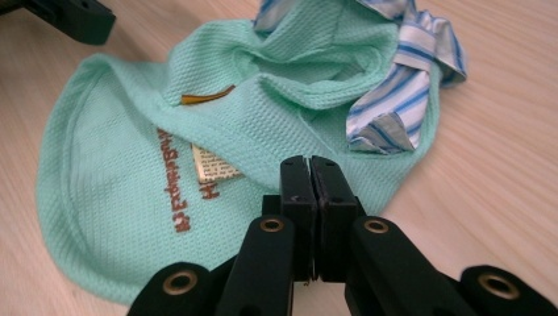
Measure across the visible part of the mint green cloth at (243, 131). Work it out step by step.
True span ≈ 16.5 cm
Edge pixels: (39, 204), (371, 86)
Apparent span = sqrt((371 - 39)^2 + (204 - 86)^2) = 352 px
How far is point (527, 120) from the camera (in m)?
0.17
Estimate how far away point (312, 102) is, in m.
0.14
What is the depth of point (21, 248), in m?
0.14
